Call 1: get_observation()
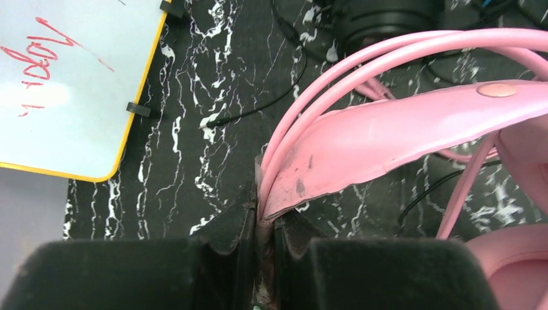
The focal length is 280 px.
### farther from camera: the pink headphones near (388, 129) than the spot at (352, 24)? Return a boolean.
False

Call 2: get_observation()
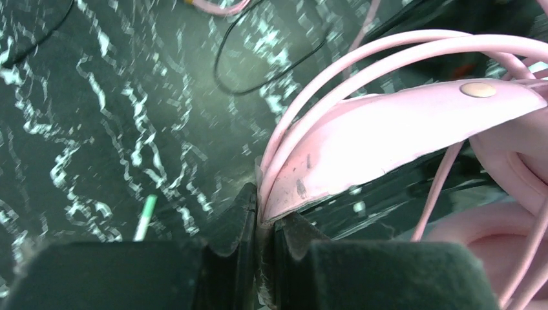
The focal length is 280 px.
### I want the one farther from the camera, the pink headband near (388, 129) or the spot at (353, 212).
spot at (353, 212)

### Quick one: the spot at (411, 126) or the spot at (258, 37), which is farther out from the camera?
spot at (258, 37)

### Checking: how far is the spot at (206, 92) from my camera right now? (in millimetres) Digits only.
413

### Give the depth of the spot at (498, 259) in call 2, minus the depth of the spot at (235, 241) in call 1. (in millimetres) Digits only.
103

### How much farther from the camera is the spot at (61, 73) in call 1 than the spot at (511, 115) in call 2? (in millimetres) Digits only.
253

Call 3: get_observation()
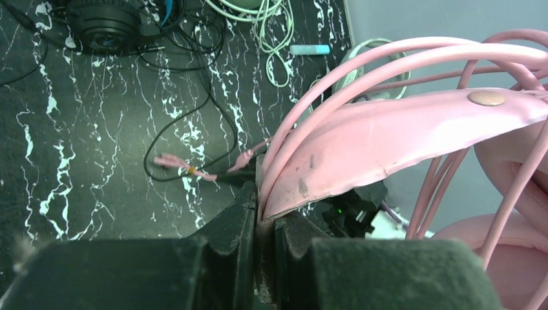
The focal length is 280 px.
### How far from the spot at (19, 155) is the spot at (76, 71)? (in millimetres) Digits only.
158

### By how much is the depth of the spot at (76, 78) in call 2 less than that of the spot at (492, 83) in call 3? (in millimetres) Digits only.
204

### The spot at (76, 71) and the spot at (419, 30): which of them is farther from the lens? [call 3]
spot at (419, 30)

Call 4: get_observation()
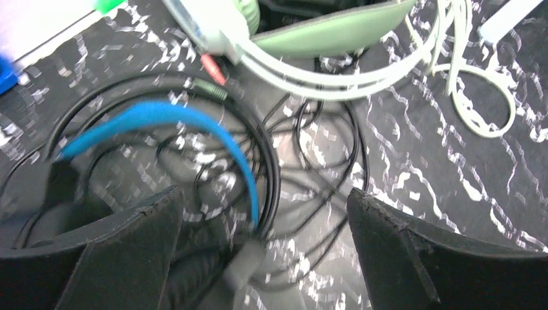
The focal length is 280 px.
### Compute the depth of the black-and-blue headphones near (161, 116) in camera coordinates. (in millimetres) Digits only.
225

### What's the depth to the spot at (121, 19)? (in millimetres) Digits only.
261

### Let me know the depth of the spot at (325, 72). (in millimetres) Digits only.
278

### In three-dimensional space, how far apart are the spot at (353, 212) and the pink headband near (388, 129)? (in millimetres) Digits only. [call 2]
414

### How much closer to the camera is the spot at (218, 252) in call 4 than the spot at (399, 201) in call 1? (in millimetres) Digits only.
109

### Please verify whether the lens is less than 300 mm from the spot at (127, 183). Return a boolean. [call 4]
True

